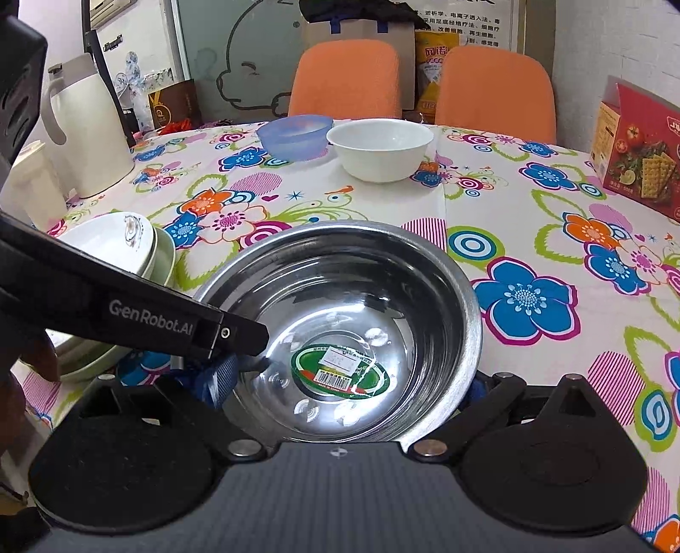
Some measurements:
Tell me the distance between the camera and the surface at x=320, y=206.

11.8 inches.

The surface at x=355, y=324 — depth?

6.3 inches.

Depth of the surface at x=541, y=112 from the viewer?

27.3 inches.

which of the surface at x=149, y=176 and the surface at x=528, y=162 does the camera see from farther away

The surface at x=149, y=176.

Guess how far the surface at x=542, y=336 is from the lens.

6.8 inches.

Length of the straight line joining the surface at x=355, y=324 and the surface at x=320, y=206?

6.7 inches.

Is the surface at x=422, y=369 nearer than 10 inches to the camera or not? True or false?

True.

